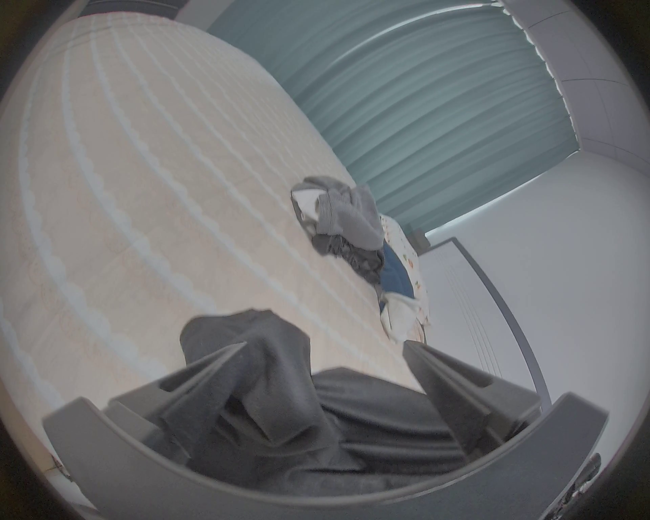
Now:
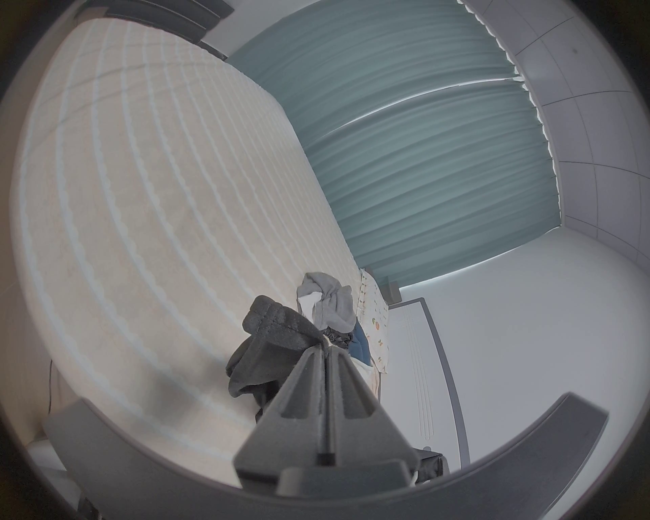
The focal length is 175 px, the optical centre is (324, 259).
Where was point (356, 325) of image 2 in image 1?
[386, 244]
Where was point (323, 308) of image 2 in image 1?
[331, 196]
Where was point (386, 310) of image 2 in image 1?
[415, 255]
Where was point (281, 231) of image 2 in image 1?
[264, 130]
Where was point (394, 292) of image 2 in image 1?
[420, 239]
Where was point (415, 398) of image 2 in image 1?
[471, 347]
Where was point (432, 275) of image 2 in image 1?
[458, 214]
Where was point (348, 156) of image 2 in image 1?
[340, 97]
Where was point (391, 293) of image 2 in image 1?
[417, 240]
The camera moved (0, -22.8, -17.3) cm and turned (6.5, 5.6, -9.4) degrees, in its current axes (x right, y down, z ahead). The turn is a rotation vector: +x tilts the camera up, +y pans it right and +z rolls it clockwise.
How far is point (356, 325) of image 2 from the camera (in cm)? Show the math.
Same point in image 1: (386, 244)
Lens distortion: small
With the camera's turn undone = (386, 244) rotated by (-6.5, -5.6, 9.4) degrees = (367, 273)
Disparity in y = 273 - 325 = -52 px
Pixels from centre = 273 - 259 = 14 px
Depth = (focal length × move down - pixels from centre × move ahead) / disparity = (175 × (-22.8) - 14 × (-17.3)) / (-52) = (-3990 - (-242.2)) / (-52) = -3747.8 / (-52) = 72.1 cm
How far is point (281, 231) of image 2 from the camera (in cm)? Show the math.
Same point in image 1: (264, 130)
Lens distortion: too large to triangulate
Estimated depth ≈ 59.0 cm
